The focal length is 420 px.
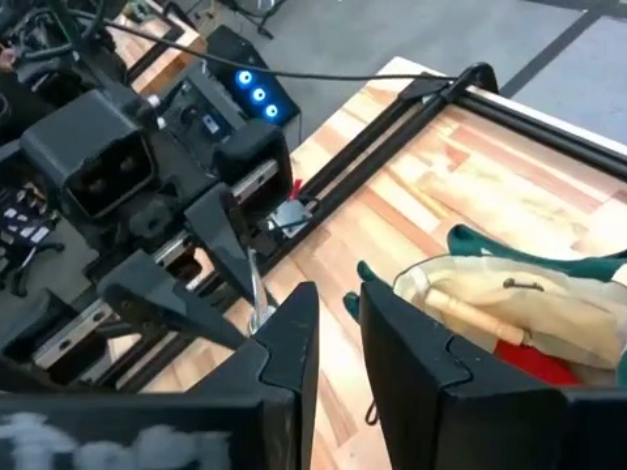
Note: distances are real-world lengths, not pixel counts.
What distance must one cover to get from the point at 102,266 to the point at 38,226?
5.293 feet

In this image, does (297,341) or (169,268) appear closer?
(297,341)

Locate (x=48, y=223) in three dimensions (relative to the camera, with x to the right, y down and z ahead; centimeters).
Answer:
(-99.1, -4.2, 156.0)

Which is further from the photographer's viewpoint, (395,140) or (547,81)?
(547,81)

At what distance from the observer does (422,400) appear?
69 mm

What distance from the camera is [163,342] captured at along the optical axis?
69.4 cm

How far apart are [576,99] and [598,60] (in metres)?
0.189

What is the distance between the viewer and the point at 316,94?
232.4cm

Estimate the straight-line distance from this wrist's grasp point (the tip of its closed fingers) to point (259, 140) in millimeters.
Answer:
171

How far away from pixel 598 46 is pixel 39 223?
2.190 metres

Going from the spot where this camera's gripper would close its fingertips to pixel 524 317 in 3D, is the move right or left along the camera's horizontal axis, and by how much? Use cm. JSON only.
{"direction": "right", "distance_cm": 18.0}

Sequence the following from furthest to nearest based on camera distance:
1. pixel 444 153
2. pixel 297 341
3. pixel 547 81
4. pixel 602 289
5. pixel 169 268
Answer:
pixel 547 81
pixel 444 153
pixel 602 289
pixel 169 268
pixel 297 341

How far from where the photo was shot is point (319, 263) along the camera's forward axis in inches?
24.72

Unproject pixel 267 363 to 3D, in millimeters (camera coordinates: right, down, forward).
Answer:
(-7, 20, 65)

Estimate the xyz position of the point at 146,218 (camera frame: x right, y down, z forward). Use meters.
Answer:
(-0.081, -0.008, 0.204)

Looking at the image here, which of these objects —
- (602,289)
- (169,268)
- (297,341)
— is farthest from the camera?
(602,289)

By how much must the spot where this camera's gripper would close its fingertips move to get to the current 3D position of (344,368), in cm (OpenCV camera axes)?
(2.9, 14.7, 41.4)

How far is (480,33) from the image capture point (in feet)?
6.366

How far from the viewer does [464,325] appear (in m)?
0.402

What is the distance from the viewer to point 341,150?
2.297 feet

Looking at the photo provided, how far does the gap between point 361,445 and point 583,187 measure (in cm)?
38.6

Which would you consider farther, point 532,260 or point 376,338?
point 532,260

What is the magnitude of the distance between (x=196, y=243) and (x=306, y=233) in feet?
1.501

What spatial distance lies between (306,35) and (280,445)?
9.777 feet

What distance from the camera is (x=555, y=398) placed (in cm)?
4.0

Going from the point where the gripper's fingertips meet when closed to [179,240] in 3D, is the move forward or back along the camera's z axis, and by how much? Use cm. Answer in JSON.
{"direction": "forward", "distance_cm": 9.5}

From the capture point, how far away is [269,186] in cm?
26.5
